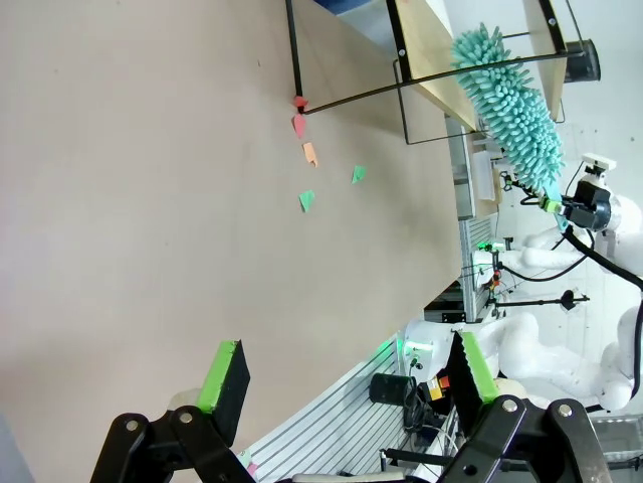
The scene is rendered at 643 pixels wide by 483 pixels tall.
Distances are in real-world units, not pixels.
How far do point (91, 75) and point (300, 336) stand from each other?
365 millimetres

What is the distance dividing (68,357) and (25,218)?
10.5 cm

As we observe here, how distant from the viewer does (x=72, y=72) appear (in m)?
0.217

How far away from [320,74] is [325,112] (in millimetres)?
62

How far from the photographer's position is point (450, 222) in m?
1.054

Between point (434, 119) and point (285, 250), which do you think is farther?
point (434, 119)

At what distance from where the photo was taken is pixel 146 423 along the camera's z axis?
0.296ft

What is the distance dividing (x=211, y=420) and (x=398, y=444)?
110.9 cm

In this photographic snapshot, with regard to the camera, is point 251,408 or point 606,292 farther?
point 606,292

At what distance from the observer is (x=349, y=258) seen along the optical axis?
547mm

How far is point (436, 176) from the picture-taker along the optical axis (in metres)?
0.966

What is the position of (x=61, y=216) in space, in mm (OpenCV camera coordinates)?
(-190, -22, 218)

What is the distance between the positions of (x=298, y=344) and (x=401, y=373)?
2.203 ft

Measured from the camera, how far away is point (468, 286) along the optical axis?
202.5 centimetres

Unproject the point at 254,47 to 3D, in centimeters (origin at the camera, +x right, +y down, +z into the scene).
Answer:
(-8.2, -24.3, 39.5)

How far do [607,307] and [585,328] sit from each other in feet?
1.003

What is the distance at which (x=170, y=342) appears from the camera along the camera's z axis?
0.291m

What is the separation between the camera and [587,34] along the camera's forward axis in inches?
87.27

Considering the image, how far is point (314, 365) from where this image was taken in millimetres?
461

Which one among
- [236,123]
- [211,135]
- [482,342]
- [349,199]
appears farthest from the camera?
[482,342]

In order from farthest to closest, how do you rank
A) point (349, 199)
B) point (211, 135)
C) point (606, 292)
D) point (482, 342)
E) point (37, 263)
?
1. point (606, 292)
2. point (482, 342)
3. point (349, 199)
4. point (211, 135)
5. point (37, 263)

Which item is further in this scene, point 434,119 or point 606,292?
point 606,292

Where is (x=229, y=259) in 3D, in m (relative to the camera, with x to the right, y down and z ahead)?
(-0.092, 0.012, 0.356)
